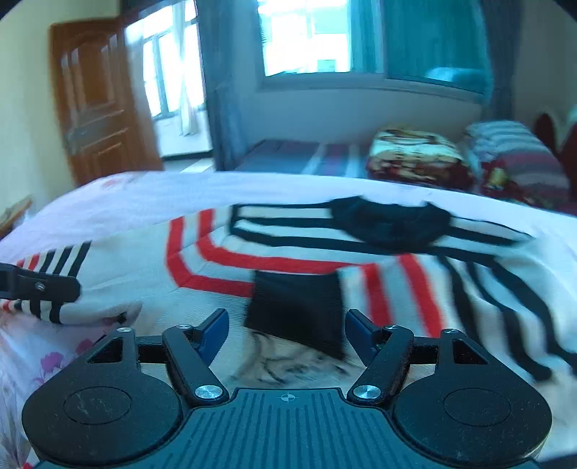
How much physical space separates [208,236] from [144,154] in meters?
2.368

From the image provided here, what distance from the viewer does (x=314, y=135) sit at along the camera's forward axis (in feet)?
5.585

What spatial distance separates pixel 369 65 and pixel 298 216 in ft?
5.902

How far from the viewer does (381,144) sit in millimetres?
1197

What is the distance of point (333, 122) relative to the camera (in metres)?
1.631

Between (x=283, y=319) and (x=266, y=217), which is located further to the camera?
(x=266, y=217)

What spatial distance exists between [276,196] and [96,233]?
0.914ft

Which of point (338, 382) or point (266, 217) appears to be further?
point (266, 217)

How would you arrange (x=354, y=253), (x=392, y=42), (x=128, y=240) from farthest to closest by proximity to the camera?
(x=392, y=42), (x=128, y=240), (x=354, y=253)

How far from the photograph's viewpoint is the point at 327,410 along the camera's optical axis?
51 mm

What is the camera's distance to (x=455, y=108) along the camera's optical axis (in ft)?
4.398

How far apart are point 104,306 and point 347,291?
0.697 feet

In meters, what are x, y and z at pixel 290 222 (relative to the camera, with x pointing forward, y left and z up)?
(0.302, -0.002, 0.030)

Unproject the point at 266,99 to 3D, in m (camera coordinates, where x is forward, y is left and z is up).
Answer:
(1.650, 0.155, 1.032)

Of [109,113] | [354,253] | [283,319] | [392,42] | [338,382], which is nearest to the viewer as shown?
[338,382]

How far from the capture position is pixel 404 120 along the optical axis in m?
1.489

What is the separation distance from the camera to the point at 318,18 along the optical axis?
1.411 metres

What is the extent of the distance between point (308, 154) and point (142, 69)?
6.216 ft

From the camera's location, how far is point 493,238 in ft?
0.810

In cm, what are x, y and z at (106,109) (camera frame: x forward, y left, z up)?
(160.0, 149.0, 114.5)

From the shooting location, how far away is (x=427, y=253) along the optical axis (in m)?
0.240

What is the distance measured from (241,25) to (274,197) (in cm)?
179.0

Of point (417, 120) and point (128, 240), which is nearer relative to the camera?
point (128, 240)
